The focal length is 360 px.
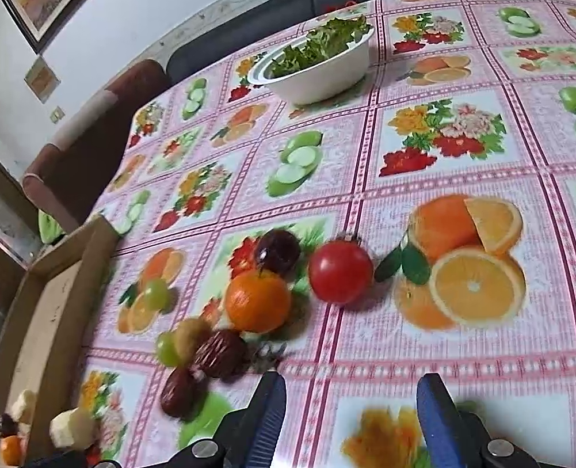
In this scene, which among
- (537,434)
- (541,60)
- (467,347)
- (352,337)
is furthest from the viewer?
(541,60)

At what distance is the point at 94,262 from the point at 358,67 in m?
0.348

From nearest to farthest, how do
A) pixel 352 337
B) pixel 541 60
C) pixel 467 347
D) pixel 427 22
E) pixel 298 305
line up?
pixel 467 347 < pixel 352 337 < pixel 298 305 < pixel 541 60 < pixel 427 22

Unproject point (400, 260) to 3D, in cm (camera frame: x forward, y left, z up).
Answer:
(18.2, -6.0, -1.4)

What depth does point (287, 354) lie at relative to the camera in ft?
0.579

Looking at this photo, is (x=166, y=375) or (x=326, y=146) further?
(x=326, y=146)

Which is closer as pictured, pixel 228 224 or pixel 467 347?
pixel 467 347

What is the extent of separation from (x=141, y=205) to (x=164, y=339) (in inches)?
10.80

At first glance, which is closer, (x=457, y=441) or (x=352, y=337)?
(x=457, y=441)

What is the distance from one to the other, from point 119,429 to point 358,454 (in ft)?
0.570

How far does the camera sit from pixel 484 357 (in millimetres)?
124

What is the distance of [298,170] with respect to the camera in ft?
0.962

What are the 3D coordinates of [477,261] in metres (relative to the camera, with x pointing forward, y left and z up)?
(0.157, -0.093, -0.012)

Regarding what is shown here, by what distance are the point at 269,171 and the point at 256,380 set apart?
0.640 ft

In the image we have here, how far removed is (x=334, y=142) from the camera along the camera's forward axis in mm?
297

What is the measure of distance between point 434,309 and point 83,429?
0.250m

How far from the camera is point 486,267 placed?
0.152 m

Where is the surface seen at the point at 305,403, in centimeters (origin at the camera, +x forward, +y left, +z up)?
(15.2, -0.7, -7.8)

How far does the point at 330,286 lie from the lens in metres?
0.168

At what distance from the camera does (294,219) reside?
0.252 metres

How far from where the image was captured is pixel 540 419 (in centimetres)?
9.4

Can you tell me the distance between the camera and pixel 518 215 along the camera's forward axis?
0.162m

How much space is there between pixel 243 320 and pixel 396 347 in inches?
3.07
